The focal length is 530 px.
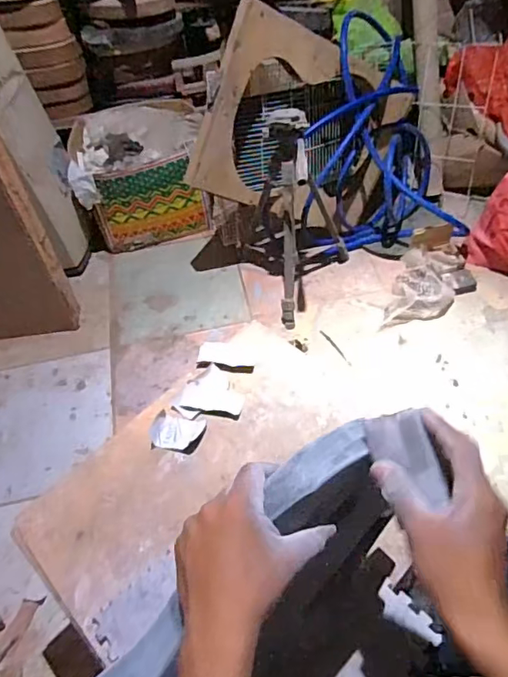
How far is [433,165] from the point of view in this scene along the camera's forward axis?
5.360 ft

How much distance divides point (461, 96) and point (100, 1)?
1.079m

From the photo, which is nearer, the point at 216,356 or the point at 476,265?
the point at 216,356

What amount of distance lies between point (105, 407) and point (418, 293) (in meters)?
0.863

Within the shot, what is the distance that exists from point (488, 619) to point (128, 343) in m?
1.225

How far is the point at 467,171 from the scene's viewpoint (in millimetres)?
1595

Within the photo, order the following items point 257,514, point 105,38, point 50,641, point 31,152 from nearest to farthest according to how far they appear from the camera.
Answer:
point 257,514 → point 50,641 → point 31,152 → point 105,38

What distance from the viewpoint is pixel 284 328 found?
1461 millimetres

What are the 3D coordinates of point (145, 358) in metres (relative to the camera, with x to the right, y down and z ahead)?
(-0.295, 0.055, 1.422)

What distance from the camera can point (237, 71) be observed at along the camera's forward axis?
4.051 feet

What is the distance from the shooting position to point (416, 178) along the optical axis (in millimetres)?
1653

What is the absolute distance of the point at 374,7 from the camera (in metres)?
1.665

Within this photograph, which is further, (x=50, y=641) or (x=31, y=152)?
(x=31, y=152)

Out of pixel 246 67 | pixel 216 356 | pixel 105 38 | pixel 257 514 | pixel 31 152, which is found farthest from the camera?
pixel 105 38

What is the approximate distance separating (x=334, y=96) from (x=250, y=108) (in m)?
0.222

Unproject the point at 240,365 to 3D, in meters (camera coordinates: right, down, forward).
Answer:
(-0.023, 0.046, 0.884)

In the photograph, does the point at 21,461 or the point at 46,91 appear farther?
the point at 46,91

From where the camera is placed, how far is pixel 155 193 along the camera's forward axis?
1.541 m

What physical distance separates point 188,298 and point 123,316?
19.6cm

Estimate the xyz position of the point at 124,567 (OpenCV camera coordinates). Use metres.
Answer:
(-0.174, 0.307, 0.705)

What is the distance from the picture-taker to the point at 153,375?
1390mm

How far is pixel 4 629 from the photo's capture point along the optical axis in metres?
1.014

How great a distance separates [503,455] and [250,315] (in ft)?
2.409
